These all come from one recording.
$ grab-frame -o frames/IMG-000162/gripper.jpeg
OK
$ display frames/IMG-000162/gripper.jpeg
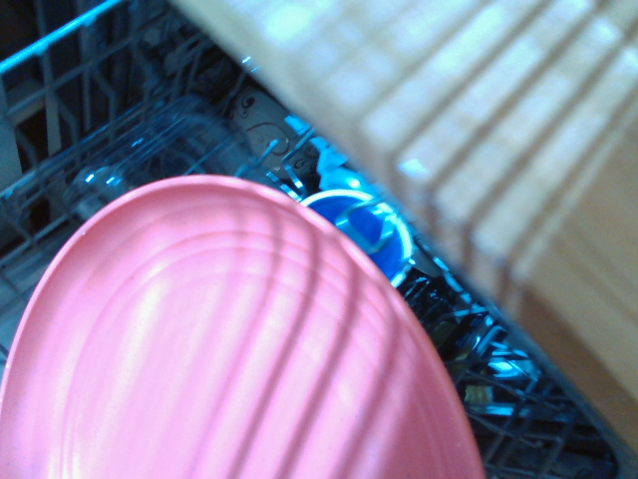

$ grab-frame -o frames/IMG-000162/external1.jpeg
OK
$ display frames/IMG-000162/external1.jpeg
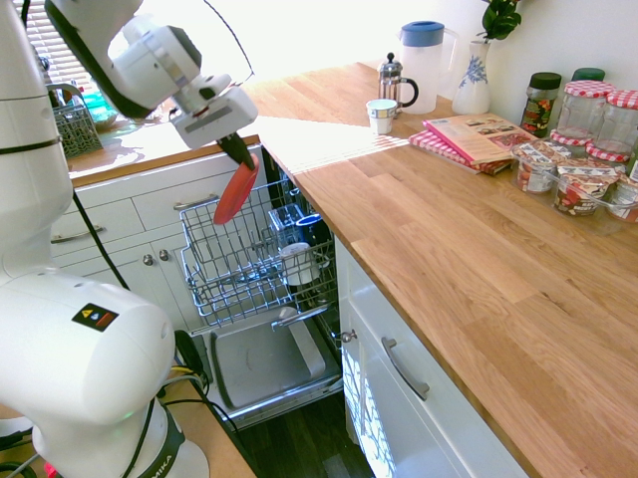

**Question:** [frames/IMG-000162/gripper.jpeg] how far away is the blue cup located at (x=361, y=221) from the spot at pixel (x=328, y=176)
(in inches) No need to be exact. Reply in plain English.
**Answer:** Around 3 in.

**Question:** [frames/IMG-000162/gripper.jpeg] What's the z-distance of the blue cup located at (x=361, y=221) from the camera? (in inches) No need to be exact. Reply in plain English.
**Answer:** 16 in from the camera.

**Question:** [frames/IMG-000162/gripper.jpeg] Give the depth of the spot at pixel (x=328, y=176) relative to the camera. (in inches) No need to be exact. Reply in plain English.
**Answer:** 19 in from the camera.

